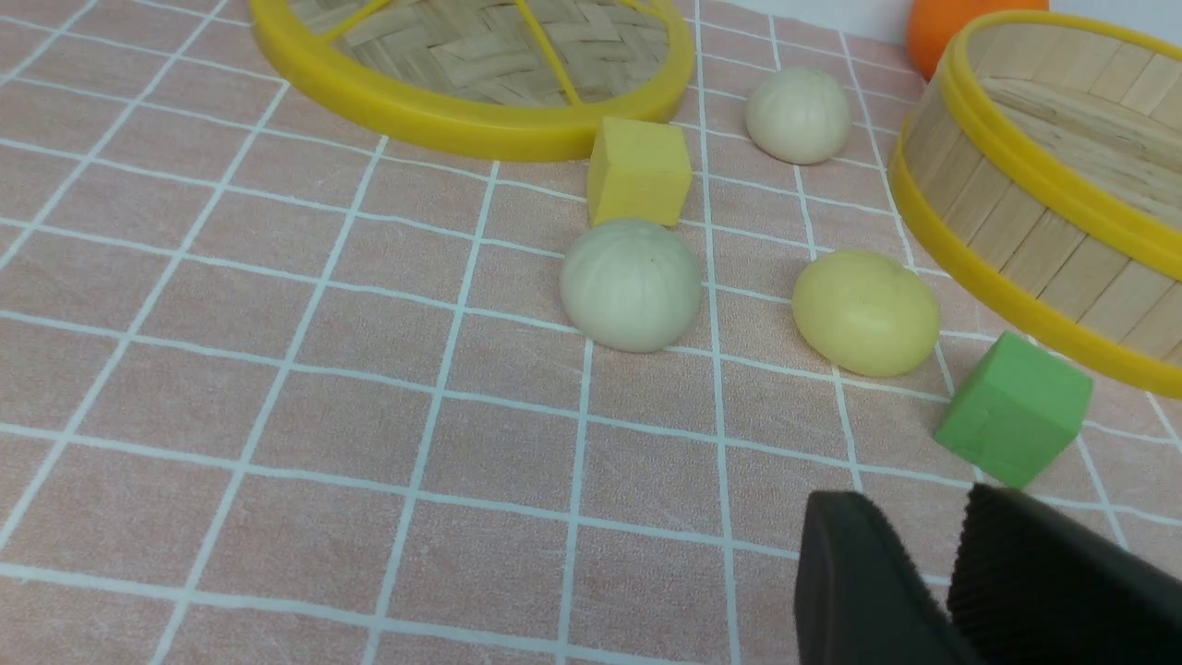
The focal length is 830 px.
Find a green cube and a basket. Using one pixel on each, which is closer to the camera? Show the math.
Green cube: at (1011, 423), depth ~ 29.2 cm
Basket: at (1036, 174), depth ~ 34.4 cm
Comparison: 29.2 < 34.4
Answer: green cube
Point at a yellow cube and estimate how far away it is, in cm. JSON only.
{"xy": [638, 172], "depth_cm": 33.3}
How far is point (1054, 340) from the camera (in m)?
0.366
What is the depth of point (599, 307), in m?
0.297
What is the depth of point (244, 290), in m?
0.288
